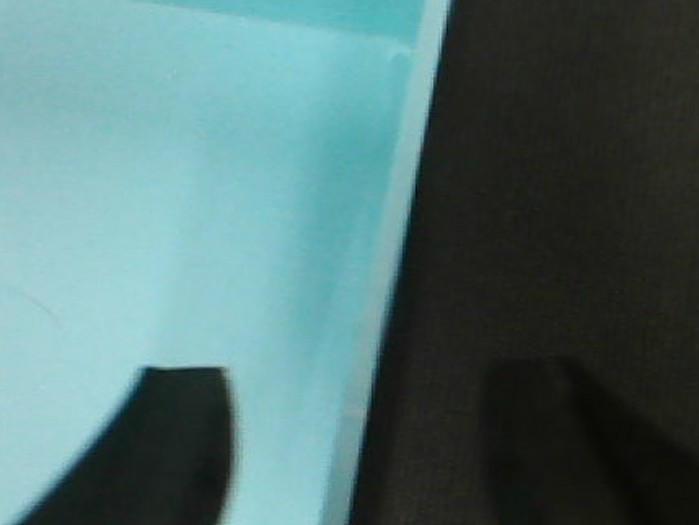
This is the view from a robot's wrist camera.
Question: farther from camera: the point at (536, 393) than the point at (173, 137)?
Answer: no

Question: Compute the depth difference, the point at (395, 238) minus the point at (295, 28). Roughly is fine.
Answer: about -11 centimeters

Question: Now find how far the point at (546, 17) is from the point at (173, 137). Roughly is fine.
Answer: about 12 centimeters

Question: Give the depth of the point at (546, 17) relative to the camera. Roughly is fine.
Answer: about 23 centimeters

